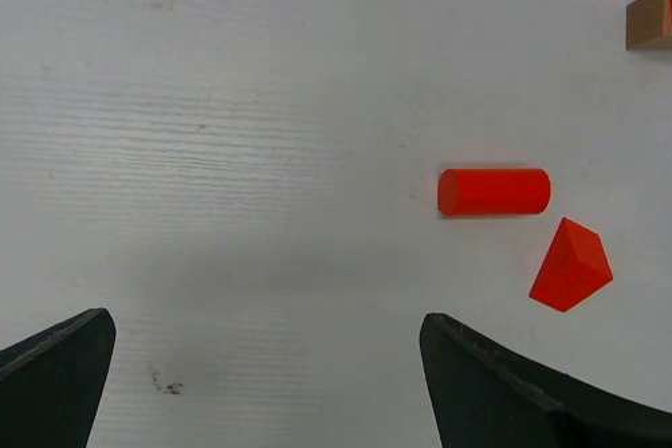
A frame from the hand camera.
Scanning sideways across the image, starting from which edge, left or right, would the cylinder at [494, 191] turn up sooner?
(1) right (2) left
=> 1
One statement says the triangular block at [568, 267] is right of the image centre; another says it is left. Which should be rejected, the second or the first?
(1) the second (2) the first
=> 1
